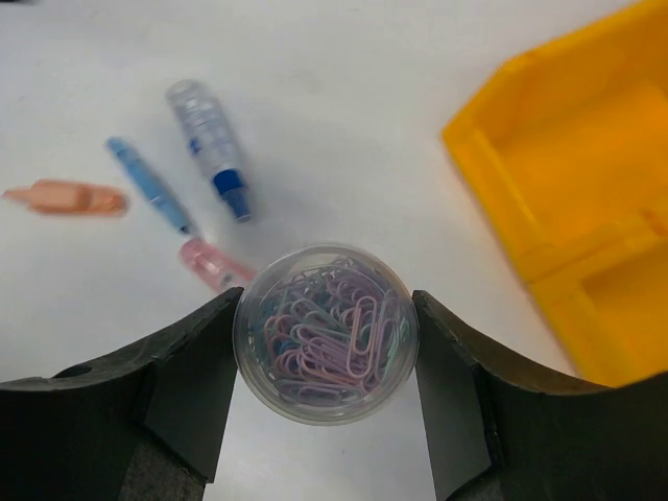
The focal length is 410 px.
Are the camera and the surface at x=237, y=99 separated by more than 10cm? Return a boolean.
True
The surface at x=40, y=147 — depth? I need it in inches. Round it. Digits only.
14
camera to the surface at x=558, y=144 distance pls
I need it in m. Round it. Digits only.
0.30
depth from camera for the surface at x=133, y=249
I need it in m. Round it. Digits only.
0.33
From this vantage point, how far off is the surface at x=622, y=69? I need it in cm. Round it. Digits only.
29
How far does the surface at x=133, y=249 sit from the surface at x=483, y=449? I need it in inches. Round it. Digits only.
13
